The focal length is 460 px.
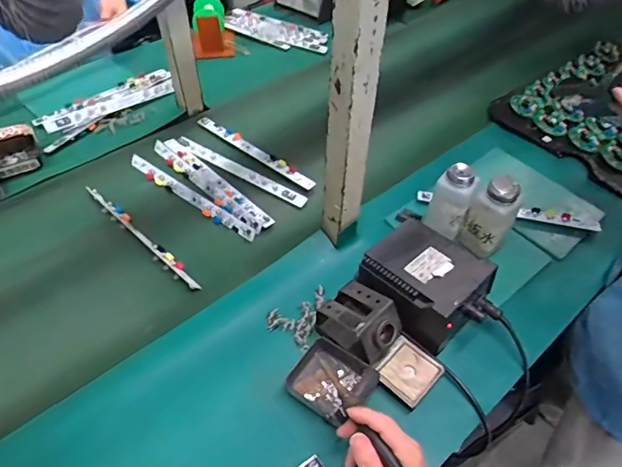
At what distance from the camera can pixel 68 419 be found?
568 millimetres

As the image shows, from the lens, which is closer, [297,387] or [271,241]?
[297,387]

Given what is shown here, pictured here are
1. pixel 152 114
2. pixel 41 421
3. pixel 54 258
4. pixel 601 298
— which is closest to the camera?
pixel 41 421

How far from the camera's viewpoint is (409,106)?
44.46 inches

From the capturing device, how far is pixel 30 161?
820mm

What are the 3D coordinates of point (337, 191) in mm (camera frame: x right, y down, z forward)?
(37, -57, 633)

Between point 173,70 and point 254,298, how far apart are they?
475 millimetres

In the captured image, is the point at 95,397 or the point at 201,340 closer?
the point at 95,397

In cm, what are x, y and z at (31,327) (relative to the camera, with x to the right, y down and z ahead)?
(-38.5, 13.0, 64.6)

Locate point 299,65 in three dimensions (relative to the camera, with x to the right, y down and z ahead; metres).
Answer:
(-0.027, -0.402, 1.122)

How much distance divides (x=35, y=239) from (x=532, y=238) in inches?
30.35

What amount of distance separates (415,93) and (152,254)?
28.87 inches

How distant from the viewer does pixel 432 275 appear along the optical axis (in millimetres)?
578

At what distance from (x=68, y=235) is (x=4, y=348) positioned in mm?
186

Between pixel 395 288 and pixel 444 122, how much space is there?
614 mm

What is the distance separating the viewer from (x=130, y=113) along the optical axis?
36.89 inches

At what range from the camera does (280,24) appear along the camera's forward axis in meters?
1.19

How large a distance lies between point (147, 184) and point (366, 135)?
0.42m

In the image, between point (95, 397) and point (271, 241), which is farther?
point (271, 241)

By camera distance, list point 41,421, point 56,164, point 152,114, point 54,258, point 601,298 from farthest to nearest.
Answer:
point 152,114 → point 56,164 → point 54,258 → point 601,298 → point 41,421

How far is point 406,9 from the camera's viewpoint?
1.24m

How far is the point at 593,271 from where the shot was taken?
2.209ft

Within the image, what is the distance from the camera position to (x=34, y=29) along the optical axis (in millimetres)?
599
